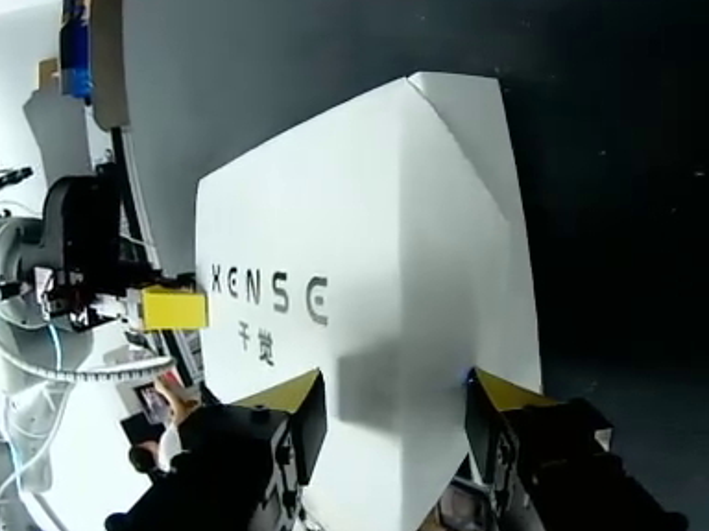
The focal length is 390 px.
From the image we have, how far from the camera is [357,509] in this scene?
0.134 meters

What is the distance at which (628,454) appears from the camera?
108mm

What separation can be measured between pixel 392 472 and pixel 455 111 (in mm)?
116

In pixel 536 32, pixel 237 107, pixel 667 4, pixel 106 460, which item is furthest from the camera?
pixel 106 460

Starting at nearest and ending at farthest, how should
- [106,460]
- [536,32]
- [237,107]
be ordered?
[536,32], [237,107], [106,460]

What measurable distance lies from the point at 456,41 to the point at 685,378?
140 mm

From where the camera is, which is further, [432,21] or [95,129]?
[95,129]

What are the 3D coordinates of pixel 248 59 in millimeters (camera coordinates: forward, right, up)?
(228, -75, 135)

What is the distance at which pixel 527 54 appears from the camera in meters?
0.100

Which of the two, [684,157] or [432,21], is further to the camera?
[432,21]

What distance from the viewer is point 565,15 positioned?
0.279 ft

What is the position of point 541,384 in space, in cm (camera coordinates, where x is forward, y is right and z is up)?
(13.2, 7.0, -4.7)

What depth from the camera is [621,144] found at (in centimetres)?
8.7

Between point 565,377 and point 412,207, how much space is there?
0.281 feet

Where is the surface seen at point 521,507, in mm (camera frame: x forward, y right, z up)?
(61, 31, -49)

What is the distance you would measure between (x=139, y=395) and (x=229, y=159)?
3.249 meters

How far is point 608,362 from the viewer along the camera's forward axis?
0.357ft

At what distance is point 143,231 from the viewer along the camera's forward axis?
1.213 meters

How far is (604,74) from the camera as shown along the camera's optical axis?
3.29 inches

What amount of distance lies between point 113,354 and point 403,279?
3.529 m

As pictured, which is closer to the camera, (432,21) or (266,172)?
(432,21)

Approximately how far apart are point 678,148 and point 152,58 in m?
0.573

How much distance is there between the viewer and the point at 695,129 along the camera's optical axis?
0.068 m
